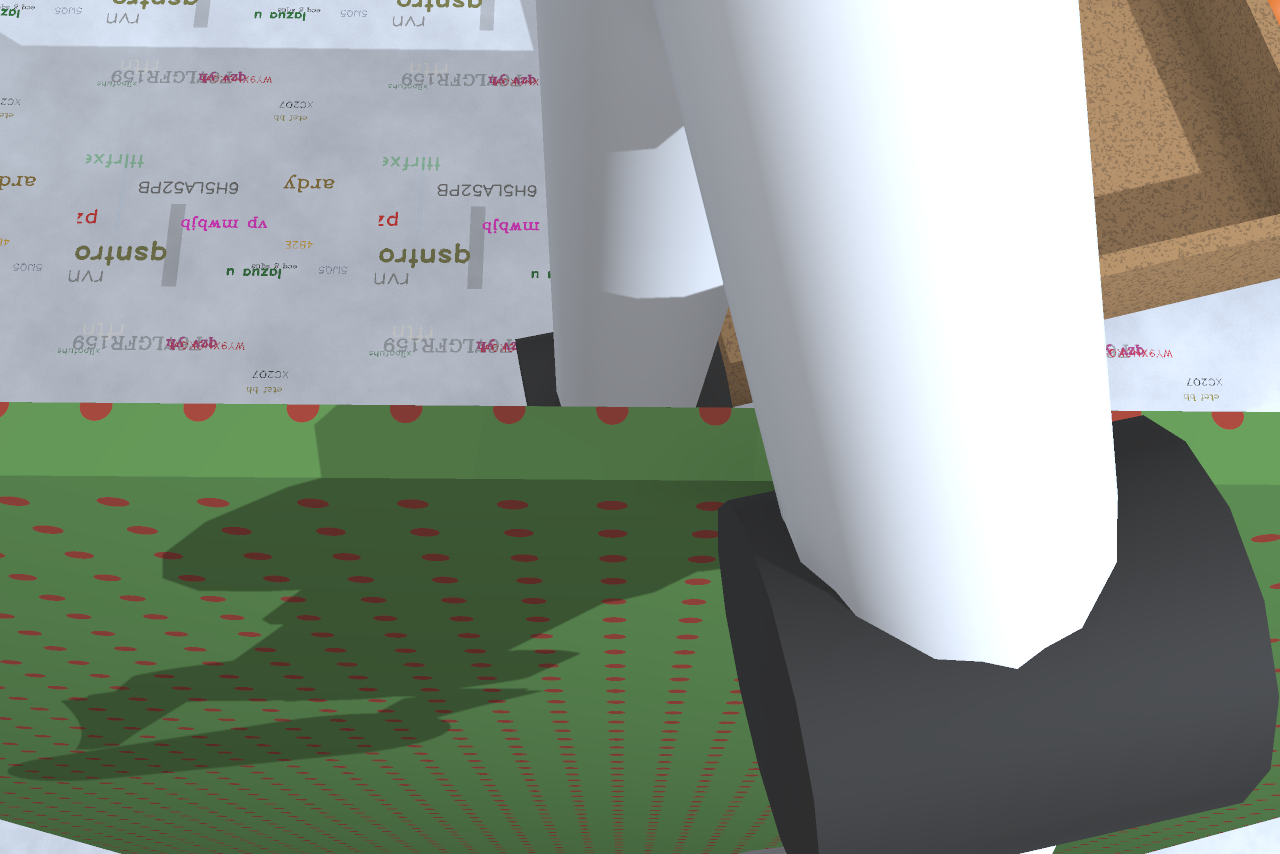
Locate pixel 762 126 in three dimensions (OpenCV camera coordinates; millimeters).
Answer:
(19, -47, 240)

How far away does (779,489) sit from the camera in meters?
0.309

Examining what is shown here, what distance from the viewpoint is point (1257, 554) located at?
0.454m

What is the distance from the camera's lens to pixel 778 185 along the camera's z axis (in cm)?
24.6

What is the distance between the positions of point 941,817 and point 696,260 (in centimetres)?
20.4

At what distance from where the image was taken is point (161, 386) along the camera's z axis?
3.139 ft

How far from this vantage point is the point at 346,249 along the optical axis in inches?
39.03

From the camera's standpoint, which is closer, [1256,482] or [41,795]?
[1256,482]

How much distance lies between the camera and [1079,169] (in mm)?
255

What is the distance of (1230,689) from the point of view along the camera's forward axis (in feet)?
1.007

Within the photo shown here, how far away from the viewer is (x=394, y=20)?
1053 mm

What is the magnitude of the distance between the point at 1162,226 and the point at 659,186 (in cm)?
69.4

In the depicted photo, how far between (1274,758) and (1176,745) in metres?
0.593

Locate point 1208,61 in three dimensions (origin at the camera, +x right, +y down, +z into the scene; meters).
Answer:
(0.386, -0.248, 1.039)

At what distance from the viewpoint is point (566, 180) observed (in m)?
0.430

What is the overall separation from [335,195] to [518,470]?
2.156ft

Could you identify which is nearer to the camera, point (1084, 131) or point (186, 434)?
point (1084, 131)

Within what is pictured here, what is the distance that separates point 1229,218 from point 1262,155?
4.6 centimetres

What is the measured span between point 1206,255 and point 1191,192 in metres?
0.107

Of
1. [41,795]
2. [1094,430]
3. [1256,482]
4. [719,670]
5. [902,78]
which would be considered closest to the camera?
[902,78]

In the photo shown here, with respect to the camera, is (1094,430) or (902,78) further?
(1094,430)

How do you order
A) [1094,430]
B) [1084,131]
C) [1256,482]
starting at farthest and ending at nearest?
[1256,482] → [1094,430] → [1084,131]

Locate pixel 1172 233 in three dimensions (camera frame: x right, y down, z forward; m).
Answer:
(0.347, -0.126, 0.999)
